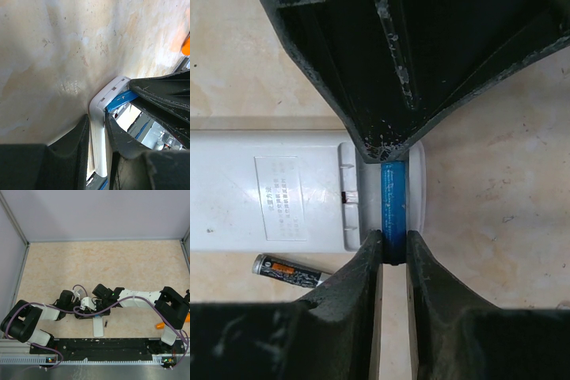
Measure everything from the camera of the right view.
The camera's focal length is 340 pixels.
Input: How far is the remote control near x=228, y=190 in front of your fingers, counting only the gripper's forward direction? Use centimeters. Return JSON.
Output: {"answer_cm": 1.2}
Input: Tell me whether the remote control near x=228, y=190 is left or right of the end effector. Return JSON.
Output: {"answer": "left"}
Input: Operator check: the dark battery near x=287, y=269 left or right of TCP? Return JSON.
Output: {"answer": "left"}
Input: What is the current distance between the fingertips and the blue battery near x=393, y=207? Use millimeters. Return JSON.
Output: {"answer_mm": 17}
